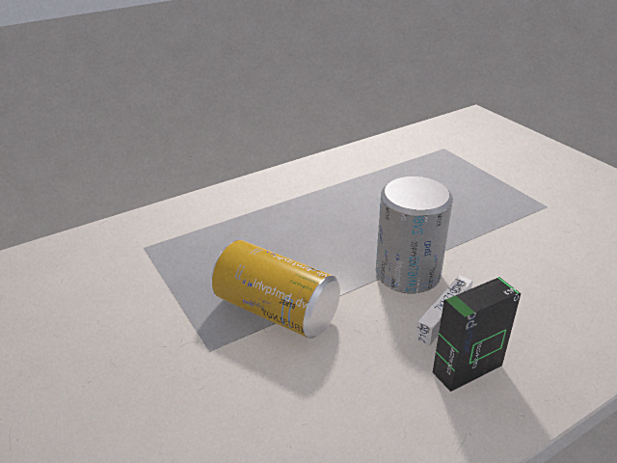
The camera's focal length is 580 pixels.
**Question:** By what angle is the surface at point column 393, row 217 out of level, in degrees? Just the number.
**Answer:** 90

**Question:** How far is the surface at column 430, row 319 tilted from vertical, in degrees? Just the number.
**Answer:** 89

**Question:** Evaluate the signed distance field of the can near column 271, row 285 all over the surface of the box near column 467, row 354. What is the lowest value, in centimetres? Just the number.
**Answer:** 11.3

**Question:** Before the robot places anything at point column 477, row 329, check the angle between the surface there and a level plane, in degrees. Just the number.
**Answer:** 90

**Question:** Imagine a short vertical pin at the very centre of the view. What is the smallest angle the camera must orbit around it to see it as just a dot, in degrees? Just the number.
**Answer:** 55

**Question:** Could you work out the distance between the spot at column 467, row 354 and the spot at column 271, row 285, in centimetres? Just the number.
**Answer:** 19.2

